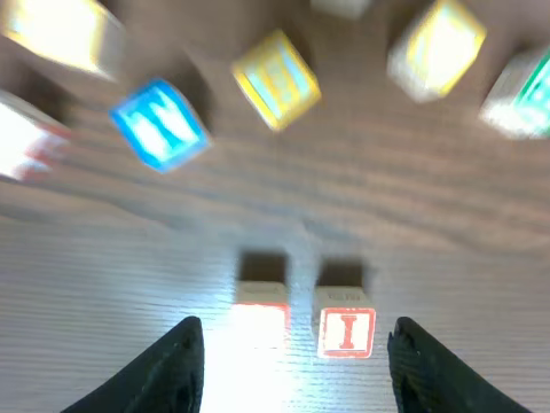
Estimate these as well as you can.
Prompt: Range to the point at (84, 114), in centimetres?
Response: About 20.4cm.

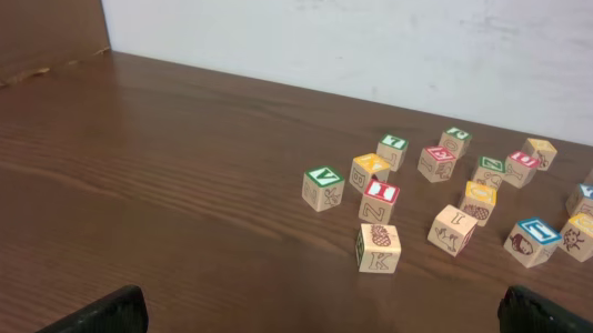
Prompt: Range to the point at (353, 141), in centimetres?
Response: About 48.2cm.

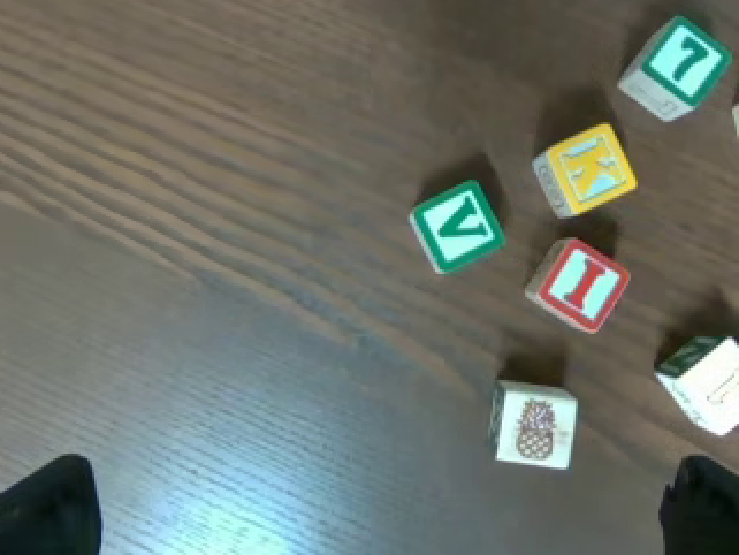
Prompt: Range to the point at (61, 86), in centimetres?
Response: About 34.4cm.

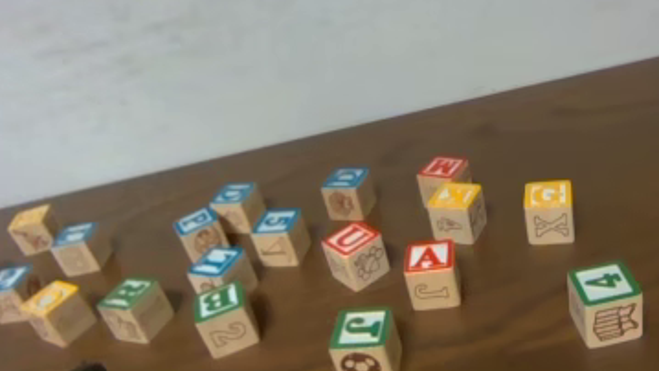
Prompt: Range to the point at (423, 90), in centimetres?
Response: About 61.6cm.

